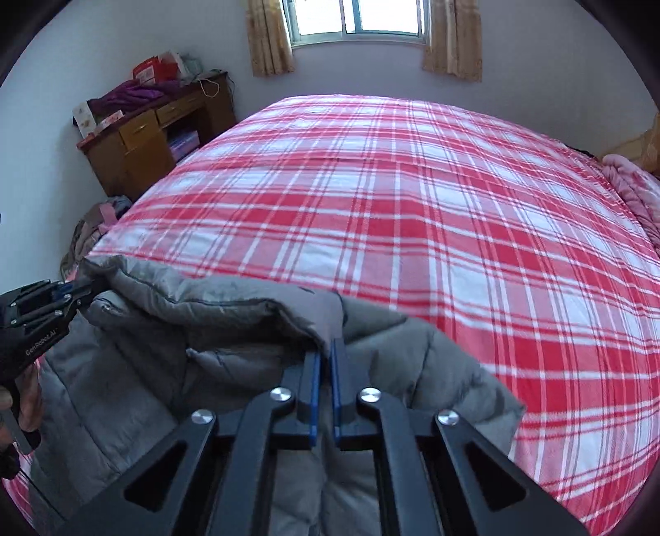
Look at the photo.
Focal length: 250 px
Q1. closer to camera: the brown wooden desk at x=144, y=136 or the point at x=314, y=365?
A1. The point at x=314, y=365

Q2. Can you tell if the jacket at x=412, y=351 is more than 30 centimeters away from the camera? Write 1 for yes and 0 for no.
A2. 0

Q3. Kindly provide the distance between the brown wooden desk at x=144, y=136 and the jacket at x=412, y=351.
A3. 162.4 centimeters

Q4. In this picture, how far from the camera is the point at x=173, y=142?
A4. 129.7 centimeters

Q5. which of the point at x=464, y=409 and the point at x=412, y=240 does the camera see from farther away
A5. The point at x=412, y=240

Q6. Find the difference in distance from the camera, the point at x=439, y=139 versus the point at x=250, y=352.
A6. 31.9 centimeters

Q7. Now find how far the point at x=173, y=142 is from the point at x=412, y=240.
A7. 174.7 centimeters

